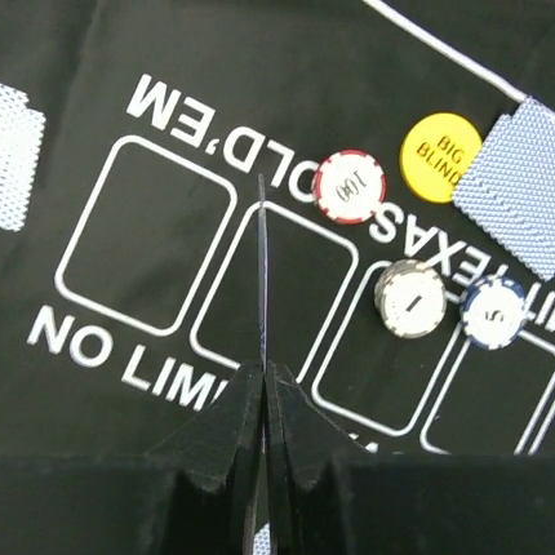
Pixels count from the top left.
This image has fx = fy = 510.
[request] teleop here, will the yellow disc fit between the pads at 3cm open? Yes or no?
[reply] no
[request] For this image, determine the depth of the yellow disc. (in centimetres) A rough figure will do.
[reply] About 29cm.
